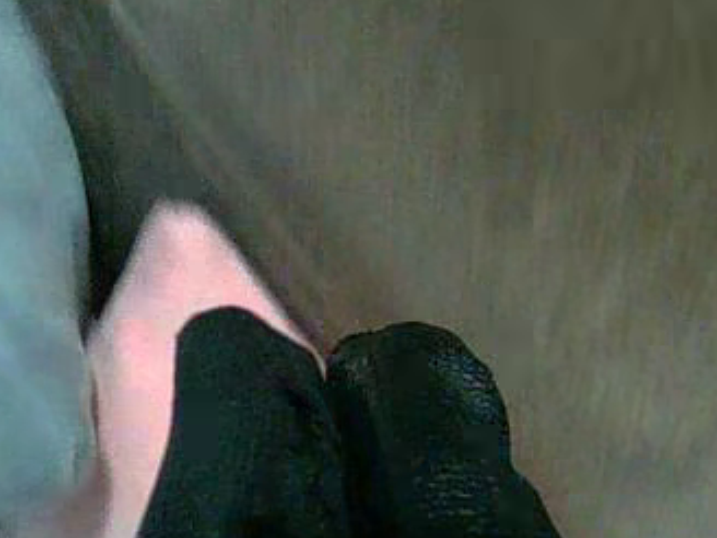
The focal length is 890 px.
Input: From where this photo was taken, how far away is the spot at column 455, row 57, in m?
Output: I'd estimate 0.151 m.
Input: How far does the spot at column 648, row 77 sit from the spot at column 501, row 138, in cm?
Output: The distance is about 2.5 cm.
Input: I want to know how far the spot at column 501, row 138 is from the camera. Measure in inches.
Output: Looks like 6.0 in.
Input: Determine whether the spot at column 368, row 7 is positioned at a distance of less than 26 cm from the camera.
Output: yes
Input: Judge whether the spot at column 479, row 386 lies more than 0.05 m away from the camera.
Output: yes
